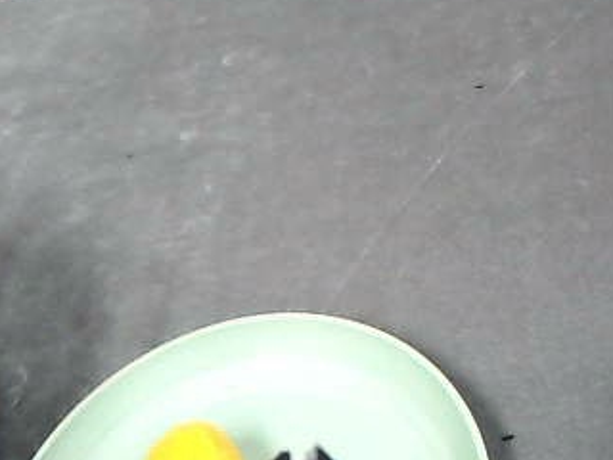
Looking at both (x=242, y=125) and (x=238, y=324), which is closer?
(x=238, y=324)

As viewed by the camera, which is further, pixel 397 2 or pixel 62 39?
pixel 62 39

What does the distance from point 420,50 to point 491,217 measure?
0.171m

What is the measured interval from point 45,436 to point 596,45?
1.239 feet

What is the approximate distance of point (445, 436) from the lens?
1.096 ft

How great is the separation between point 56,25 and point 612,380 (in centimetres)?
57.4

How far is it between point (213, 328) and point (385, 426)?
0.311 feet

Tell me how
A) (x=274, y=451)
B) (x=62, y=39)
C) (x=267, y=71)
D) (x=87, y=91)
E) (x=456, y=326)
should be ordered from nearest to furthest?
1. (x=274, y=451)
2. (x=456, y=326)
3. (x=267, y=71)
4. (x=87, y=91)
5. (x=62, y=39)

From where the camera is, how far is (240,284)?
45.4 centimetres

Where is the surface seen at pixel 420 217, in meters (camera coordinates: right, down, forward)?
(0.060, -0.006, 0.453)

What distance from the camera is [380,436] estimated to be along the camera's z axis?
352mm

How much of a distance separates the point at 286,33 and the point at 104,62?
0.149 m

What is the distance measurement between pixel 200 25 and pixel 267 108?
14.6cm

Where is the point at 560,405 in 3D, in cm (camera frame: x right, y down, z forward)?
(10.3, 7.1, 34.7)

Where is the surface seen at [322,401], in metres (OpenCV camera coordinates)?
(0.007, 0.075, 0.373)

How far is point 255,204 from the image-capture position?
1.639ft

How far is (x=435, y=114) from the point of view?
0.514 m

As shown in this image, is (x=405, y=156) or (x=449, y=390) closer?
(x=449, y=390)

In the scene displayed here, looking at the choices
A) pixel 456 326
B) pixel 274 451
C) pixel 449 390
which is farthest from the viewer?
pixel 456 326

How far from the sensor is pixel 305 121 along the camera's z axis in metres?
0.546

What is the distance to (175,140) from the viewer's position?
0.572 meters

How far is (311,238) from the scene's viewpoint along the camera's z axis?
465 millimetres

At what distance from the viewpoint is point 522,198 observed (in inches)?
17.40
